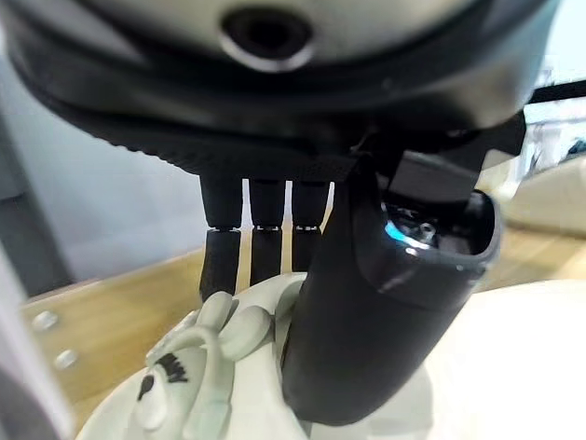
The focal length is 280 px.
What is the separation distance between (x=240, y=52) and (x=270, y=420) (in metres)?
0.085

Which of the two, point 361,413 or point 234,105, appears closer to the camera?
point 234,105

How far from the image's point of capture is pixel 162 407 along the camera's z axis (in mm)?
78

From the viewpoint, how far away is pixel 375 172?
63mm

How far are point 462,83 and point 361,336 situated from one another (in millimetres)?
53

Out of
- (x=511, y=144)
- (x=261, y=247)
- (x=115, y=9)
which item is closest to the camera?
(x=115, y=9)

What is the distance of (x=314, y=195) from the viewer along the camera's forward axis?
5.38 inches

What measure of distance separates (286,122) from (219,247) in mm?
107

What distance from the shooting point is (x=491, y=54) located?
0.046 meters

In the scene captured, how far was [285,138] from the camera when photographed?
0.062 m

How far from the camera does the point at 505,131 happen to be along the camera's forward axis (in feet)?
0.210

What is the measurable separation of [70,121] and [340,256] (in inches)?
2.43

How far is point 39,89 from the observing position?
52mm

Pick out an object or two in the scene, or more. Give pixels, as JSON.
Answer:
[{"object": "slipper", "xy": [217, 387]}]

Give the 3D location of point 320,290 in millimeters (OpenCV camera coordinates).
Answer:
(7, 17, 67)

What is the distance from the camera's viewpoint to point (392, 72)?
0.049m

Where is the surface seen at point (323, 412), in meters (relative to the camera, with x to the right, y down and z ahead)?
(0.009, 0.054, 0.078)
